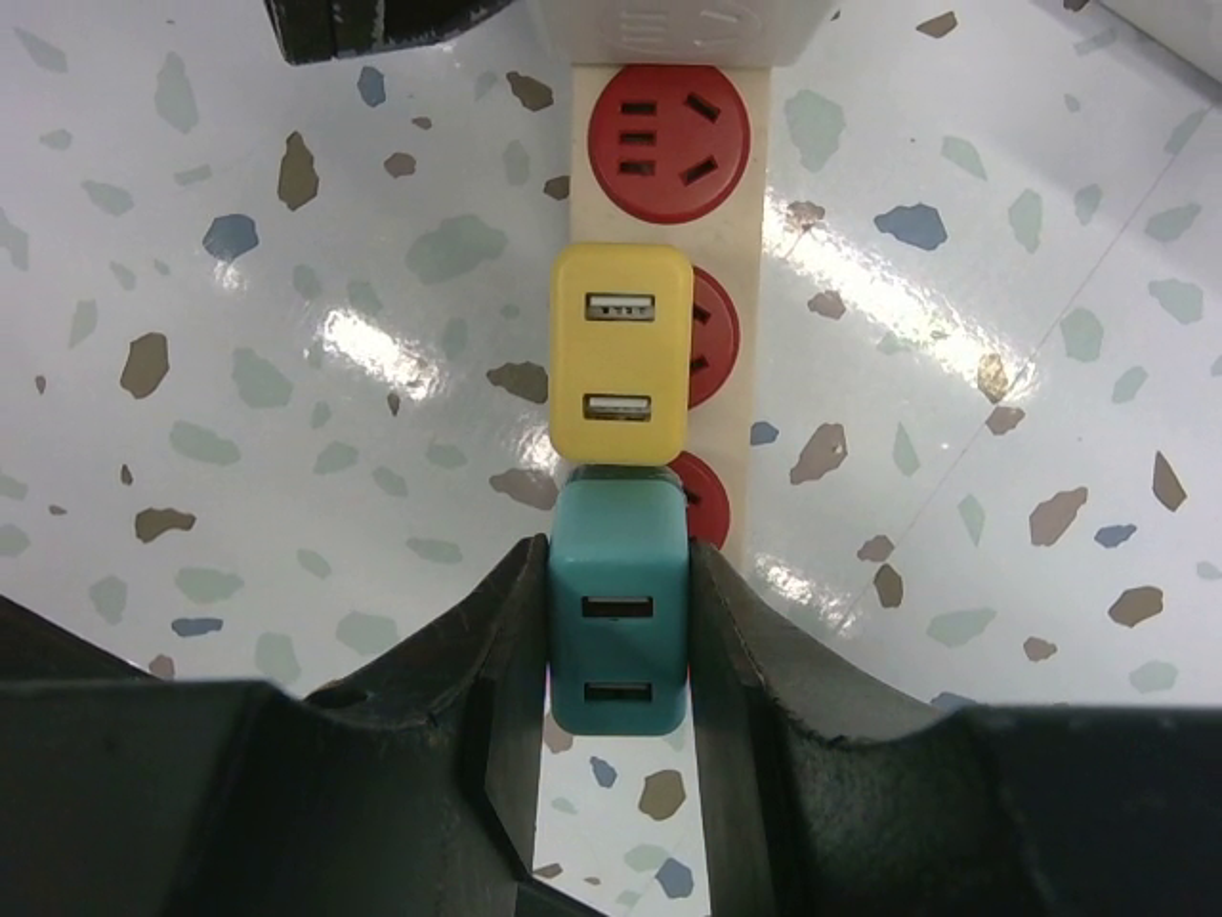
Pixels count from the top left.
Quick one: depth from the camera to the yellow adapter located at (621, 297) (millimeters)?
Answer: 132 millimeters from the camera.
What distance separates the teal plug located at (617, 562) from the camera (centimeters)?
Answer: About 12.7 centimeters.
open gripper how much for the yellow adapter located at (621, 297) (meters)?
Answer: Around 0.025 meters, I'd say.
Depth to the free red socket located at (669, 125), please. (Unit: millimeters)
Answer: 168 millimeters or so.
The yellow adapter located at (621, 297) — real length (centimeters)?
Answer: I make the yellow adapter located at (621, 297) about 3.9 centimeters.
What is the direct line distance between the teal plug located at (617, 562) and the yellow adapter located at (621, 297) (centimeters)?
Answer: My estimate is 4.6 centimeters.
